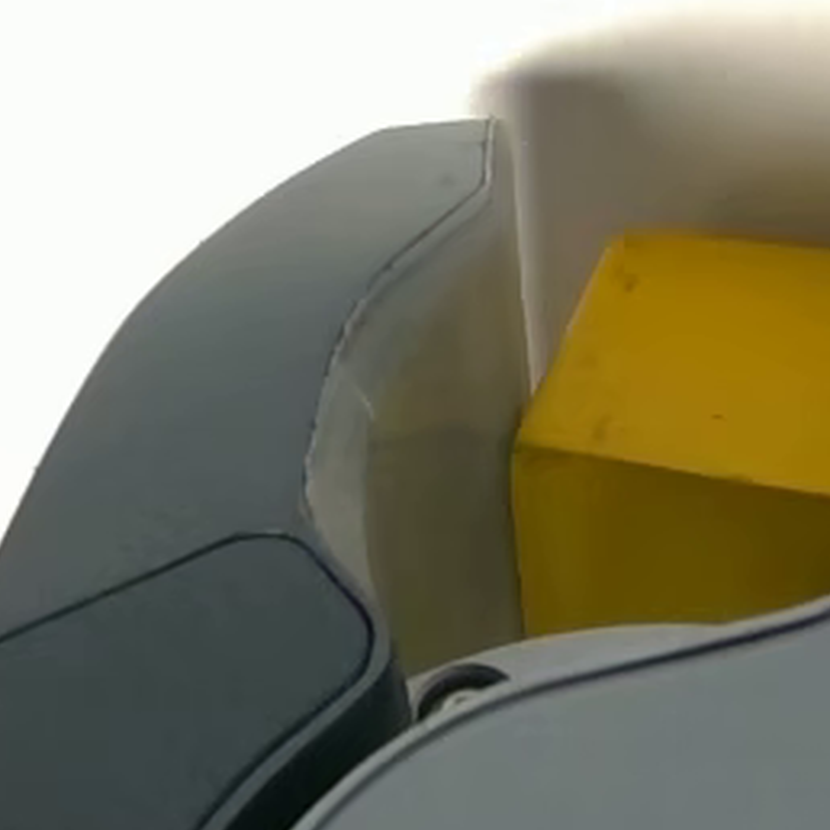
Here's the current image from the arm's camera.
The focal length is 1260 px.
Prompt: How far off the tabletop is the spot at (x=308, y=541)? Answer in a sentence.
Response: Measured up from the tabletop, the spot at (x=308, y=541) is at 8.4 cm.

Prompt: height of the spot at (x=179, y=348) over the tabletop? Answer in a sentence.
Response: Measured up from the tabletop, the spot at (x=179, y=348) is at 7.0 cm.

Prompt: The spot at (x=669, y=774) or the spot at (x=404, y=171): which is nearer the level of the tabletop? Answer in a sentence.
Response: Of the spot at (x=669, y=774) and the spot at (x=404, y=171), the spot at (x=404, y=171) is lower.

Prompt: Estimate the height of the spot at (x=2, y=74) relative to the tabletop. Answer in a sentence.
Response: Measured up from the tabletop, the spot at (x=2, y=74) is at 0.0 cm.

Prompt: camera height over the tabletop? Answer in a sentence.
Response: The camera is 12.8 cm above the tabletop.

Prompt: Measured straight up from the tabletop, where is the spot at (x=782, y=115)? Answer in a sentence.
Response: The spot at (x=782, y=115) is 0.0 cm above the tabletop.

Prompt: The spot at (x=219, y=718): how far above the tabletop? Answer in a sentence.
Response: Measured up from the tabletop, the spot at (x=219, y=718) is at 9.5 cm.

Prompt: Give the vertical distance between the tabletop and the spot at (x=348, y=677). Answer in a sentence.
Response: The spot at (x=348, y=677) is 9.1 cm above the tabletop.

